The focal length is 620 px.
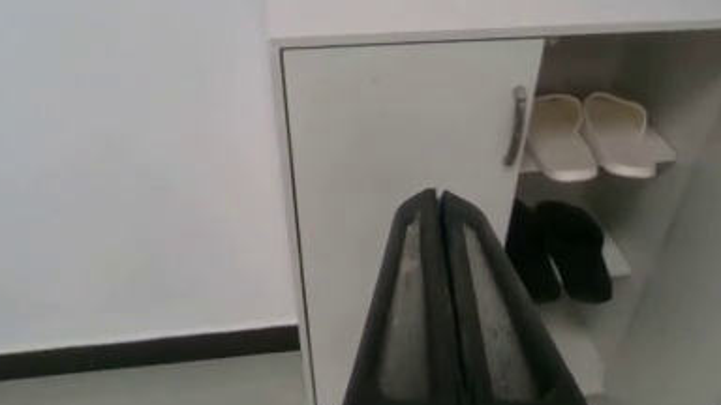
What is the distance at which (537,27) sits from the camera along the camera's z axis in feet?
2.077

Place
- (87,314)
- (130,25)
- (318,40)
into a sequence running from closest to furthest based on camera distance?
(318,40) → (130,25) → (87,314)

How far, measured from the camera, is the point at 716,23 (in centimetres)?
66.3

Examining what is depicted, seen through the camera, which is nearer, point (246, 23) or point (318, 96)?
point (318, 96)

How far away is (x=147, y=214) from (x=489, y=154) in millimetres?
660

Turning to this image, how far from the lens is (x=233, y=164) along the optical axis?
1.069m

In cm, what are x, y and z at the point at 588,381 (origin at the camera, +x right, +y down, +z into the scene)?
(43.4, 34.1, 112.6)

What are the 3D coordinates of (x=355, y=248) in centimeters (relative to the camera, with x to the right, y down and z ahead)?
(-0.5, 6.0, 79.0)

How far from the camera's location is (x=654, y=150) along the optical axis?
34.91 inches

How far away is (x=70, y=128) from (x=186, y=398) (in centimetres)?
61.6

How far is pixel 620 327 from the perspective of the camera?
42.18 inches

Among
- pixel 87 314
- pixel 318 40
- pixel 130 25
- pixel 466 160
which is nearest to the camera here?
pixel 318 40

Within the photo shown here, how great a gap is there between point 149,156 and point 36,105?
177 mm

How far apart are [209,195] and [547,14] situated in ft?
2.202

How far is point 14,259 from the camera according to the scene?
113.5cm

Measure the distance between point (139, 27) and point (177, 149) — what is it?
0.685 feet

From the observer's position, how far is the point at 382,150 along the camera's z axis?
70.1 centimetres

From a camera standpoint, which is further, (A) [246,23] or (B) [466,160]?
(A) [246,23]

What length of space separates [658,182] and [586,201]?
249 mm

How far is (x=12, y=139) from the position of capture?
0.989 metres

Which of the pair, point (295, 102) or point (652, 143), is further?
point (652, 143)

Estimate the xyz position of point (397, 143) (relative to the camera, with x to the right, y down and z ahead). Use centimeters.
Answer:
(4.2, -6.6, 69.7)

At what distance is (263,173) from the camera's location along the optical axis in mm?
1085
